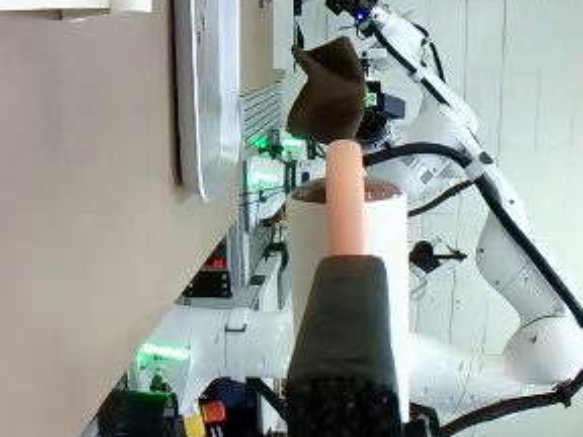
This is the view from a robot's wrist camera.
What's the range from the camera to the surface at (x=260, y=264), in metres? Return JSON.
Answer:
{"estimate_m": 2.64}
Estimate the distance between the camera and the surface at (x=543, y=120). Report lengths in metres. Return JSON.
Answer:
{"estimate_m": 3.89}
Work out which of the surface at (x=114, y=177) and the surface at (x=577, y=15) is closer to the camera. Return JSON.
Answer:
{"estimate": "surface at (x=114, y=177)"}
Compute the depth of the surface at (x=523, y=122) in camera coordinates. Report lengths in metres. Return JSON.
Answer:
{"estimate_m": 3.92}
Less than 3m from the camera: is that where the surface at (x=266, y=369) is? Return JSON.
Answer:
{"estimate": true}
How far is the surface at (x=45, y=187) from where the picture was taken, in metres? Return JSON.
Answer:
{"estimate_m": 0.51}
